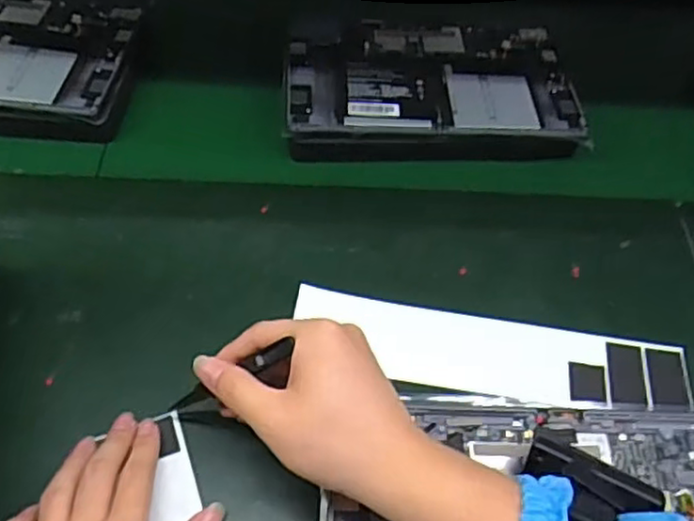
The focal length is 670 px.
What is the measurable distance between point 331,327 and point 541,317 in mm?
196

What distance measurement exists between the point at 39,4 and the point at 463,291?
0.48 m

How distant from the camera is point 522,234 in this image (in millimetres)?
526

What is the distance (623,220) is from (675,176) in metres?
0.07

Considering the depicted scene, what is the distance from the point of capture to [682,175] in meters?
0.56

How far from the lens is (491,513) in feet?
1.00

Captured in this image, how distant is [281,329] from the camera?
355 mm

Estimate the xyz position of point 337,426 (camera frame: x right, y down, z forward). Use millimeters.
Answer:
(-5, 80, 323)

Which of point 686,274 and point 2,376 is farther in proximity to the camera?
point 686,274

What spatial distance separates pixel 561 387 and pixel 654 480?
0.08 m

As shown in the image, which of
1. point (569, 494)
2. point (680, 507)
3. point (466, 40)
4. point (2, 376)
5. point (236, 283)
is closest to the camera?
point (569, 494)

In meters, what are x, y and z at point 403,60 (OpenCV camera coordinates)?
(0.051, -0.180, 0.608)

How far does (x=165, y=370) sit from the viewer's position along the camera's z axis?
0.44 m

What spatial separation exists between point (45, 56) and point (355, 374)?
17.15 inches

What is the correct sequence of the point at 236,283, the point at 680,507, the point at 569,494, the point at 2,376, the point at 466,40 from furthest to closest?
the point at 466,40 → the point at 236,283 → the point at 2,376 → the point at 680,507 → the point at 569,494

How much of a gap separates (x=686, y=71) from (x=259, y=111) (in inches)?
16.10

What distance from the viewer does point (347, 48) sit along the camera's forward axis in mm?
614

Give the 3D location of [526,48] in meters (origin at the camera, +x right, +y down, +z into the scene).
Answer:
(0.165, -0.195, 0.621)

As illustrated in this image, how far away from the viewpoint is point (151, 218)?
504mm

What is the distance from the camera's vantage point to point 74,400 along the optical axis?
0.43 m

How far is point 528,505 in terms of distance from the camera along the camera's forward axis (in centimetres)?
30.8

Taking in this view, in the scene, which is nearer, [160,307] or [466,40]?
[160,307]
